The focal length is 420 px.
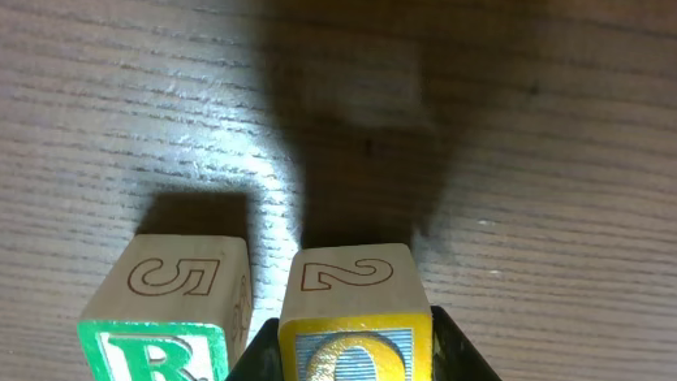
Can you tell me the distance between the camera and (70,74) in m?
0.09

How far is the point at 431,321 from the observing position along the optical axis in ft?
0.28

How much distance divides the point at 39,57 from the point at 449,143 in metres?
0.09

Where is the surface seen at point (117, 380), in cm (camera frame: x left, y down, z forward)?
(5.0, 4.3, 9.5)

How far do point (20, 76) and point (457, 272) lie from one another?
11.7 cm

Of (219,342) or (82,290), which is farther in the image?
(82,290)

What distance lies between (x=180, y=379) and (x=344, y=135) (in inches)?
2.63

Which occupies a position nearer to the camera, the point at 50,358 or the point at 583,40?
the point at 583,40

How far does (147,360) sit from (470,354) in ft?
0.22

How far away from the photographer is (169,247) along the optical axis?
0.354 feet

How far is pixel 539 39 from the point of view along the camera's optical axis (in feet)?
0.29

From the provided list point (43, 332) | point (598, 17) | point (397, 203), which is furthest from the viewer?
point (43, 332)

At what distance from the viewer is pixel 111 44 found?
8.9 centimetres

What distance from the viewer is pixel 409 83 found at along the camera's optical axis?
9.4cm

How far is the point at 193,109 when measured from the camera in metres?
0.10

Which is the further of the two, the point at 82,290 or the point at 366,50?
the point at 82,290

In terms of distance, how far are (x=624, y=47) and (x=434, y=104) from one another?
42 mm

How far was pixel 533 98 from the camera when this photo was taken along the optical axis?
9.5cm

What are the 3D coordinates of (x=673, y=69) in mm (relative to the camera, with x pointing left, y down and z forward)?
(-75, -27, 92)

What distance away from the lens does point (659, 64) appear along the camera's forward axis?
92mm

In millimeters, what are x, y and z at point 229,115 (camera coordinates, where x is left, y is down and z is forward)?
(25, -17, 97)

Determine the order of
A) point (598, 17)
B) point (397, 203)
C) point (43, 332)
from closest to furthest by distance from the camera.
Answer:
1. point (598, 17)
2. point (397, 203)
3. point (43, 332)

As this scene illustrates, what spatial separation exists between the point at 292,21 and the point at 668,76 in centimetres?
8.4
